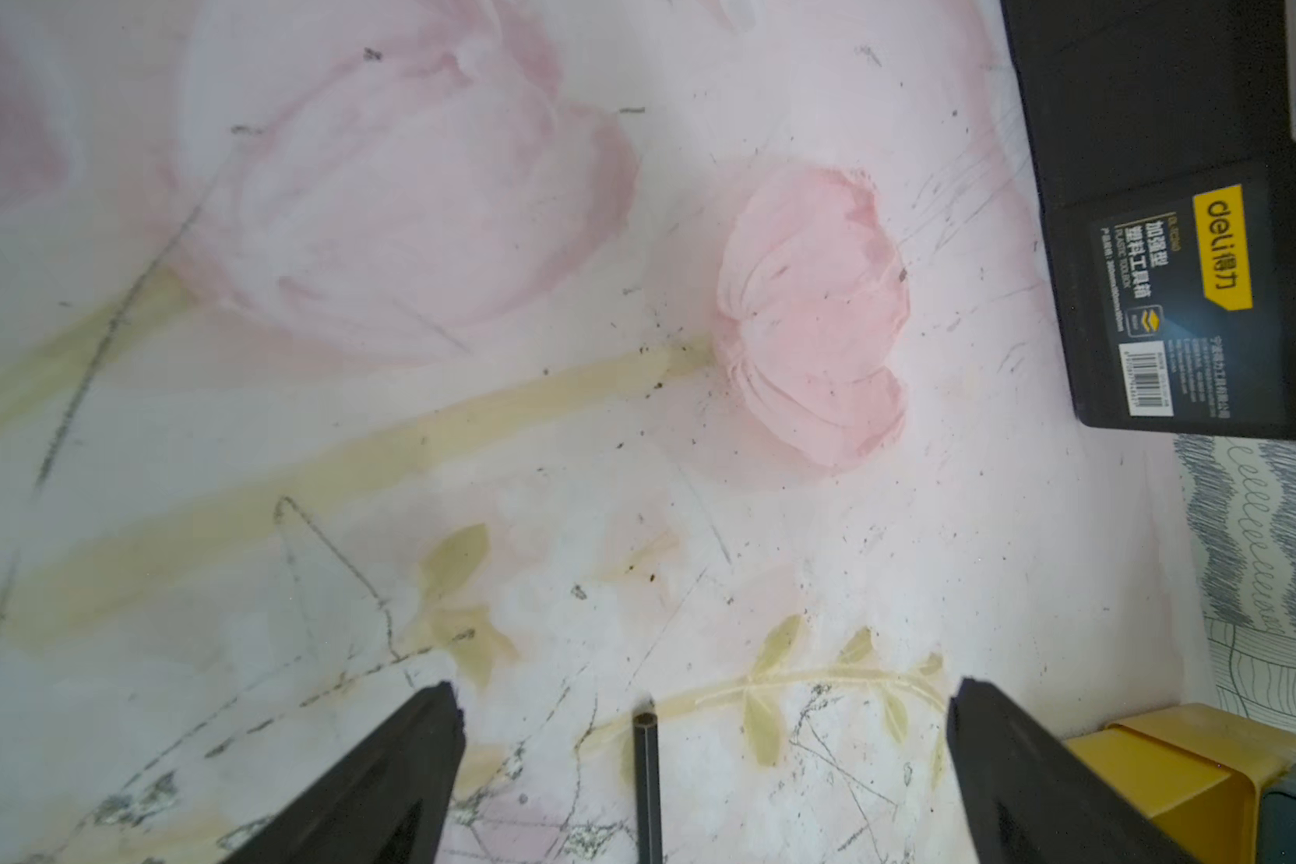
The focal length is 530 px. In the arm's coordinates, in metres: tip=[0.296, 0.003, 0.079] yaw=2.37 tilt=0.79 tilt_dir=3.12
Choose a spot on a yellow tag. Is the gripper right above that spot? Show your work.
Yellow tag: at (1217, 206)
Going straight down, the gripper lands at: (574, 623)
Gap right in the picture ≈ 0.269 m
Gap up in the picture ≈ 0.147 m
Picture right, in the arm's axes = (cos(yaw), sin(yaw)) = (cos(2.37), sin(2.37)) = (-0.717, 0.697)
Picture up, in the arm's axes = (-sin(yaw), cos(yaw)) = (-0.697, -0.717)
Move = gap right · picture right + gap up · picture up = 0.269 · (-0.717, 0.697) + 0.147 · (-0.697, -0.717) = (-0.295, 0.082) m
Goal = tip + move = (0.296, 0.003) + (-0.295, 0.082) = (0.001, 0.085) m
Distance to move = √((-0.295)² + 0.082²) = 0.306 m
Lined up (within 0.02 m)? 0.306 ≥ 0.02, so no
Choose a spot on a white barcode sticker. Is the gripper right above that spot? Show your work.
White barcode sticker: at (1145, 361)
Going straight down, the gripper lands at: (574, 623)
Gap right in the picture ≈ 0.302 m
Gap up in the picture ≈ 0.086 m
Picture right, in the arm's axes = (cos(yaw), sin(yaw)) = (cos(2.37), sin(2.37)) = (-0.717, 0.697)
Picture up, in the arm's axes = (-sin(yaw), cos(yaw)) = (-0.697, -0.717)
Move = gap right · picture right + gap up · picture up = 0.302 · (-0.717, 0.697) + 0.086 · (-0.697, -0.717) = (-0.276, 0.149) m
Goal = tip + move = (0.296, 0.003) + (-0.276, 0.149) = (0.020, 0.152) m
Distance to move = √((-0.276)² + 0.149²) = 0.314 m
Lined up (within 0.02 m)? 0.314 ≥ 0.02, so no
